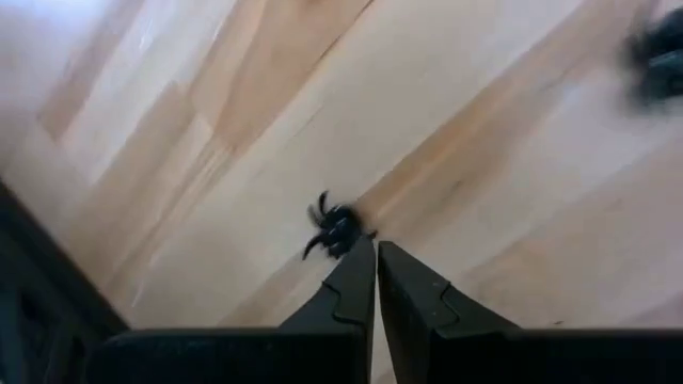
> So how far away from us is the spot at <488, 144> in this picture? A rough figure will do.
11 cm
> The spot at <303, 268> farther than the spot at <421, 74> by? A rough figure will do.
3 cm
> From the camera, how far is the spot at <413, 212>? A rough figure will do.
13 cm
